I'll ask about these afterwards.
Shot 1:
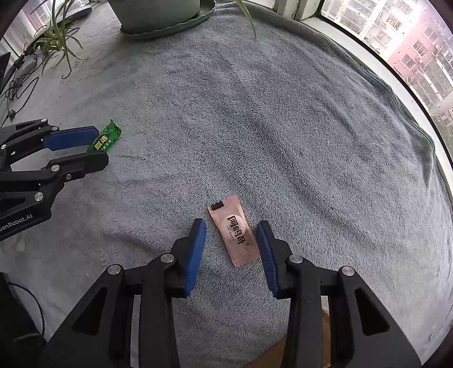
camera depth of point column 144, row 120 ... 143 mm.
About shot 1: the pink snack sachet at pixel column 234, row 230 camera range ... 123 mm.
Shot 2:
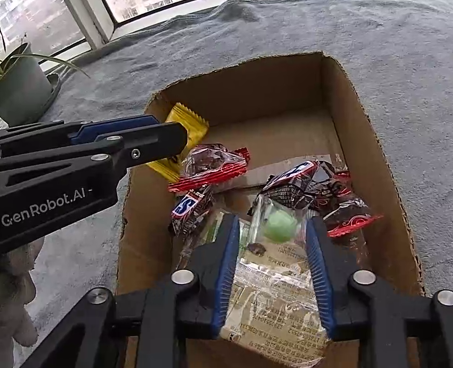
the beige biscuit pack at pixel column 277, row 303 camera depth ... 150 mm.
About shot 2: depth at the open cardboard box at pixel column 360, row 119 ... 179 mm.
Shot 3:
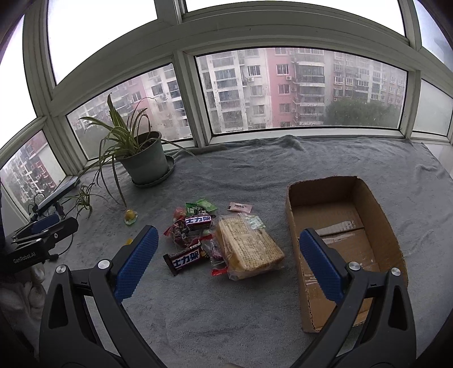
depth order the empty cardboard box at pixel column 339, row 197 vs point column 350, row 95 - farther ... Point column 350, row 95.
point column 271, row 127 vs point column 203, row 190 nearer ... Point column 203, row 190.
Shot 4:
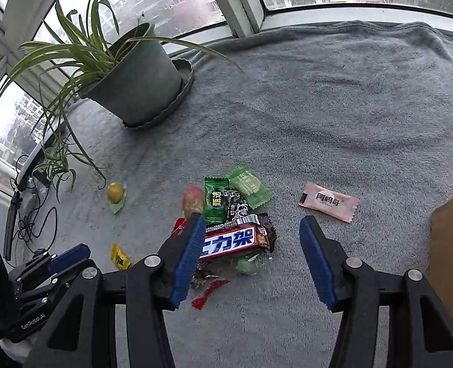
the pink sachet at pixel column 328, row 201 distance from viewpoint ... 170 mm.
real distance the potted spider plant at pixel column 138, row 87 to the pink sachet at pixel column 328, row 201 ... 268 mm.
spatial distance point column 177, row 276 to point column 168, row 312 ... 169 mm.
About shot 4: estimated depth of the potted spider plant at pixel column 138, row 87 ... 262 mm.
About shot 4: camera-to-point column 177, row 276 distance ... 75 mm.
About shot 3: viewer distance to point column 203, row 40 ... 345 mm.
